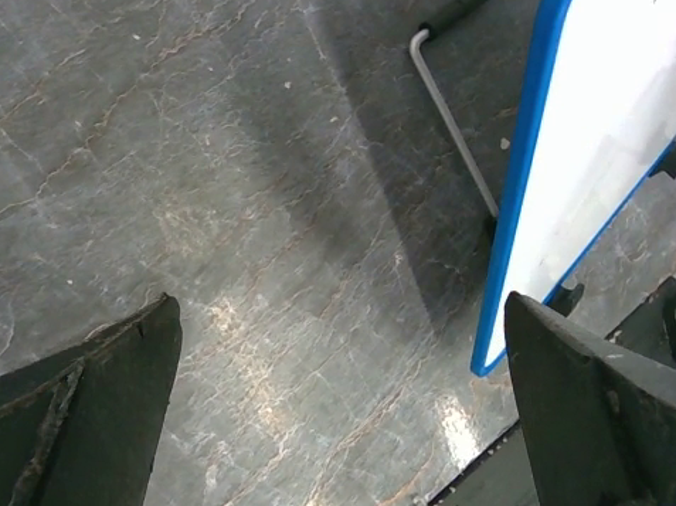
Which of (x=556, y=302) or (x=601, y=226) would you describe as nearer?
(x=556, y=302)

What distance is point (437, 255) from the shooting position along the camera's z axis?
28.5 cm

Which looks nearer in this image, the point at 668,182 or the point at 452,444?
the point at 452,444

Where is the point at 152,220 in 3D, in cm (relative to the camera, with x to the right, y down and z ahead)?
(-7.0, -1.2, 21.0)

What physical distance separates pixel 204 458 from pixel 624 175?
25.5 cm

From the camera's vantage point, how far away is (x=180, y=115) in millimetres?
214

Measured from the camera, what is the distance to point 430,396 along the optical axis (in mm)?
286

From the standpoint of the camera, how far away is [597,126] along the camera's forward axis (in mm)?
199

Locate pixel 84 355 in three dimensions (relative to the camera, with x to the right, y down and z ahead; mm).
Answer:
(-50, 20, 111)

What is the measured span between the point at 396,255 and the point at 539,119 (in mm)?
135

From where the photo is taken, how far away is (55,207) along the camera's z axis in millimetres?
193

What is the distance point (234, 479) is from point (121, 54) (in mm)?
172

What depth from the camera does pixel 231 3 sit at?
223 mm

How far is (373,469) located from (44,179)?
19.1 cm

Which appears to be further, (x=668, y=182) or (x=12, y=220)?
(x=668, y=182)

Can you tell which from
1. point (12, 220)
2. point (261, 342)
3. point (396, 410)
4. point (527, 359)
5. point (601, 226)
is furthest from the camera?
point (601, 226)

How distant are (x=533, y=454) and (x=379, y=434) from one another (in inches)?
5.99

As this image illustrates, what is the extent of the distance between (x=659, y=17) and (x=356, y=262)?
153mm

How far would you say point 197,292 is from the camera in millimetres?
220

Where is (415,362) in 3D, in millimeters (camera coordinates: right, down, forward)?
(39, 55, 280)

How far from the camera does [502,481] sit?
31.5cm

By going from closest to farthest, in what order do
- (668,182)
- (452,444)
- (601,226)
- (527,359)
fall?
(527,359)
(452,444)
(601,226)
(668,182)

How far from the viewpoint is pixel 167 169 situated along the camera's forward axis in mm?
212
